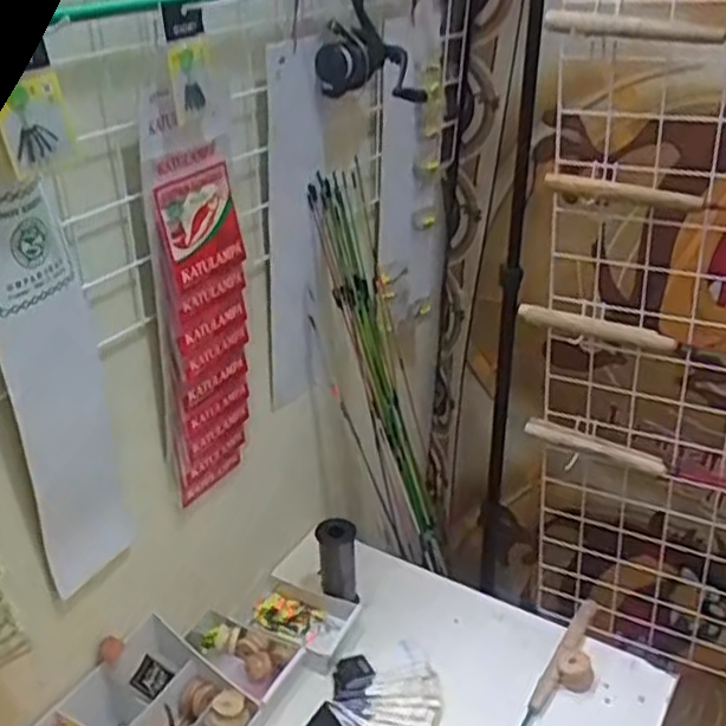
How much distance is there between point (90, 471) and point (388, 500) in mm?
450

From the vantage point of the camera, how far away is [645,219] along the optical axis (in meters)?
0.944

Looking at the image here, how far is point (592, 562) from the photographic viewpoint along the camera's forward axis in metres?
1.229

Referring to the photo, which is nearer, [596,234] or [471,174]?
[596,234]

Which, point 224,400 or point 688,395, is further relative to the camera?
point 688,395

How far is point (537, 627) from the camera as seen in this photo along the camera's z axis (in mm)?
974

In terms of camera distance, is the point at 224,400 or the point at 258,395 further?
the point at 258,395

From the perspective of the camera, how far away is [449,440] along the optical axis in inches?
53.61

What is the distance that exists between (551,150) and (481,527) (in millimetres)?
628

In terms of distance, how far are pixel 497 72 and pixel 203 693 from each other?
84.0cm

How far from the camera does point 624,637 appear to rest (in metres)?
1.256

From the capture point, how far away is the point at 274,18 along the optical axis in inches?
31.33

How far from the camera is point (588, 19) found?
842 millimetres

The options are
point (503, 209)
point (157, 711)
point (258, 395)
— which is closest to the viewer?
point (157, 711)

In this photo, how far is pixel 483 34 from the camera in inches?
42.91

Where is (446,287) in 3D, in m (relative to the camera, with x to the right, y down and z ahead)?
(0.125, -0.112, 1.232)

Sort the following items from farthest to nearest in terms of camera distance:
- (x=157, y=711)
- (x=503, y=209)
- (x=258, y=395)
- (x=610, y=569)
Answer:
(x=610, y=569)
(x=503, y=209)
(x=258, y=395)
(x=157, y=711)

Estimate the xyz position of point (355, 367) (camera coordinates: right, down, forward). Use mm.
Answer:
(-10, 5, 1014)

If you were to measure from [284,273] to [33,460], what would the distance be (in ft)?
1.184

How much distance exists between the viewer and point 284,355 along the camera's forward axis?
0.974 meters

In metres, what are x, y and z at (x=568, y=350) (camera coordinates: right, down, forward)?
(0.281, -0.017, 1.127)

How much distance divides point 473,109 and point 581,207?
0.822ft

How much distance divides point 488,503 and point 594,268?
466mm
